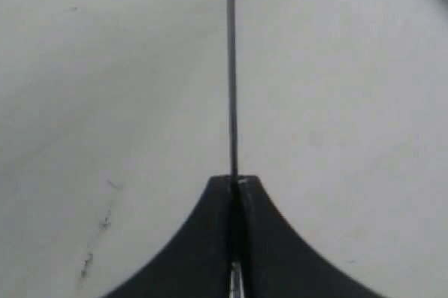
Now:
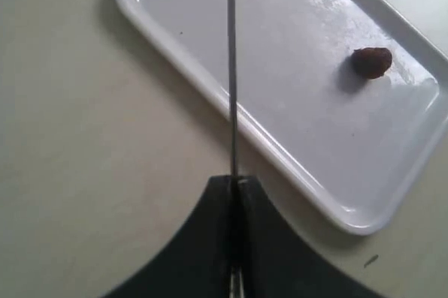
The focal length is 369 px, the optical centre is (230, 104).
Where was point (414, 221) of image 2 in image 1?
out of view
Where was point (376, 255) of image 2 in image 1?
out of view
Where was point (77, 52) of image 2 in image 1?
out of view
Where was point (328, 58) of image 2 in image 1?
out of view
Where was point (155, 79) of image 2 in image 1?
out of view
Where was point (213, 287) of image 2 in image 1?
on the gripper
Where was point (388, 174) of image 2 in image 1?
out of view
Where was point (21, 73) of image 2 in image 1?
out of view
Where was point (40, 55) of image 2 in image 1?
out of view
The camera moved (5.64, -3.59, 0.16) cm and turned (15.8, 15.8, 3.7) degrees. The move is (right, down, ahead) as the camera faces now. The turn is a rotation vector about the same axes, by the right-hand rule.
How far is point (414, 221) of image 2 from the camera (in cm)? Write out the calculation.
Same point in image 1: out of view, so can't triangulate
Estimated depth: about 27.5 cm
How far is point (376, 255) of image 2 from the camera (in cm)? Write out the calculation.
Same point in image 1: out of view, so can't triangulate
Estimated depth: about 25.8 cm
